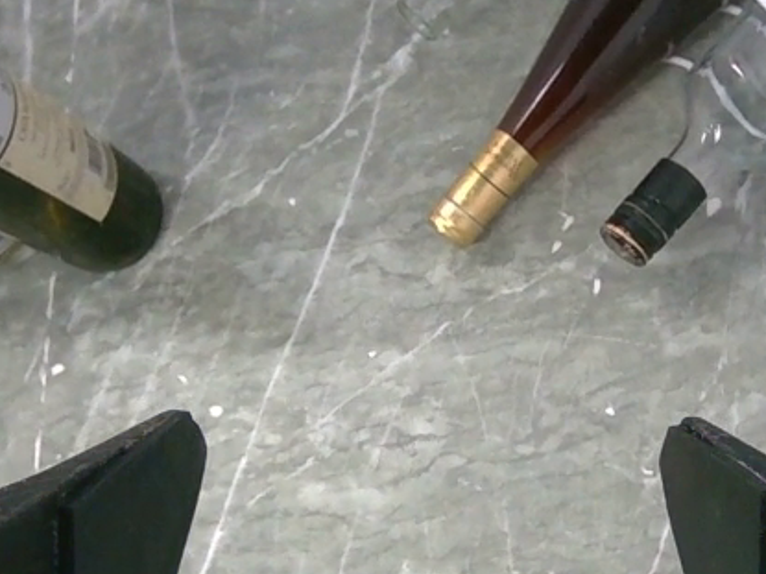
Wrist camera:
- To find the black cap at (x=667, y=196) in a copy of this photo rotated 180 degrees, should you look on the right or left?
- left
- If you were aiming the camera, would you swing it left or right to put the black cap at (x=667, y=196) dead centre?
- right
